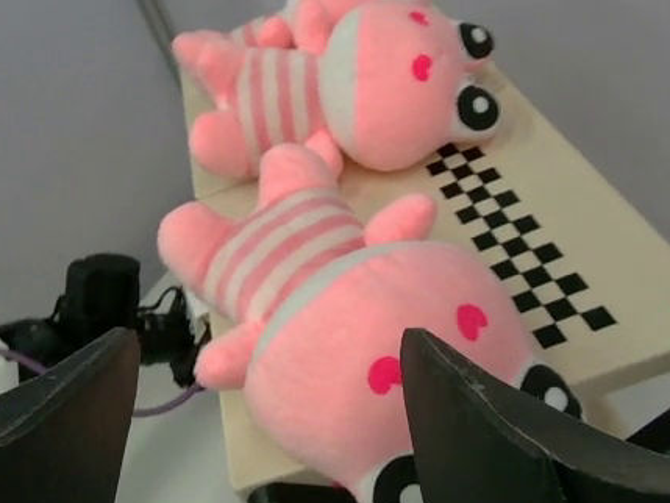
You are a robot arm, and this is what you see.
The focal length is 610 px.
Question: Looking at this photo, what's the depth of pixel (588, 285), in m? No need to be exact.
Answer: Close to 0.32 m.

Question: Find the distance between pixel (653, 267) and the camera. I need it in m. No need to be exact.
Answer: I'd say 0.31 m.

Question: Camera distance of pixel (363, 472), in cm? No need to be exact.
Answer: Maybe 22 cm.

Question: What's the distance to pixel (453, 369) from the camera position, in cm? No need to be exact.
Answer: I'd estimate 11 cm.

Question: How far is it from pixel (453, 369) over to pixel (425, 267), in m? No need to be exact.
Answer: Around 0.12 m.

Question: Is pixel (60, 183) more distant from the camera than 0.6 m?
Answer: Yep.

